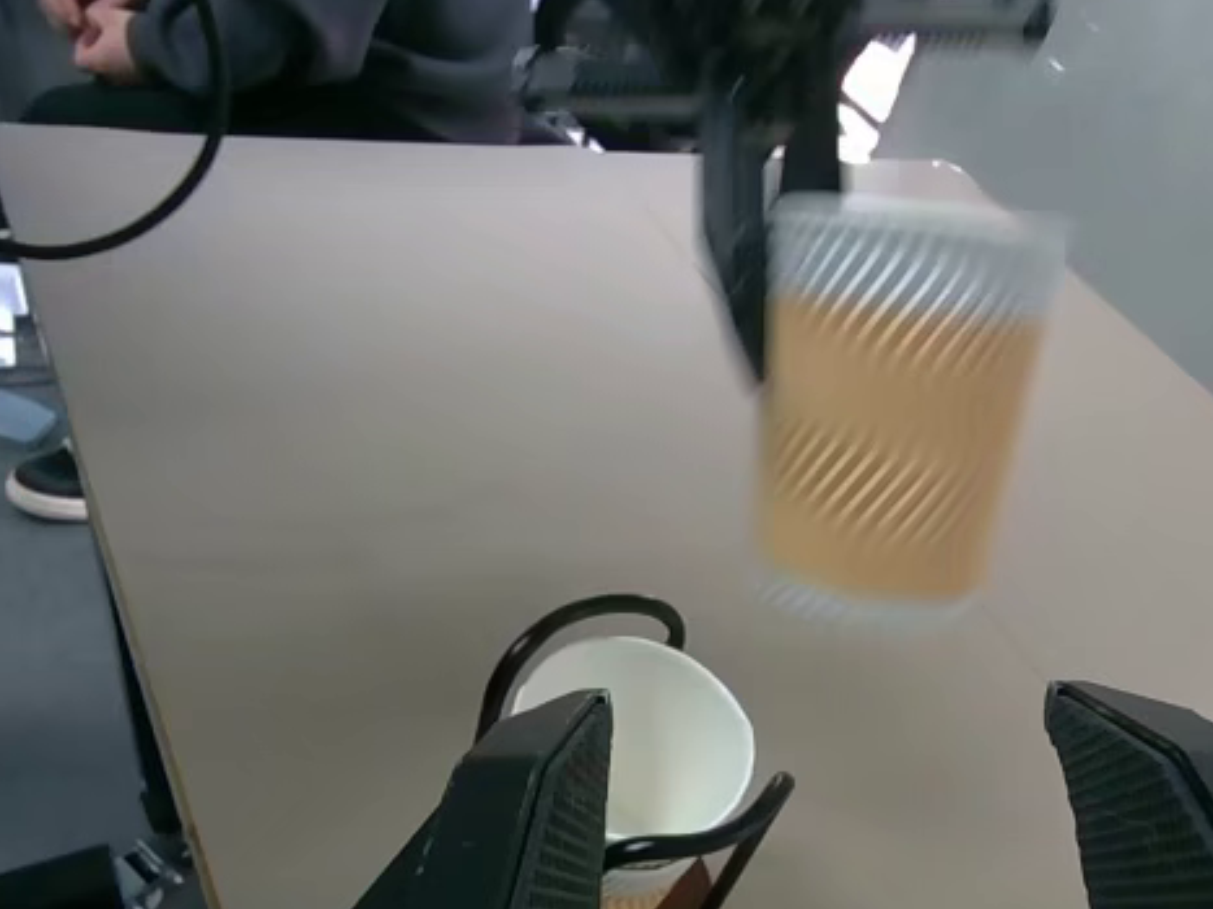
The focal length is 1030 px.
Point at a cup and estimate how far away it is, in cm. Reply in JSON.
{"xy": [907, 310], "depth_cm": 21.5}
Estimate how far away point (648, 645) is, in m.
0.315
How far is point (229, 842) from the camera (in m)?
0.353
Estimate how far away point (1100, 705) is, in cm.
9.5
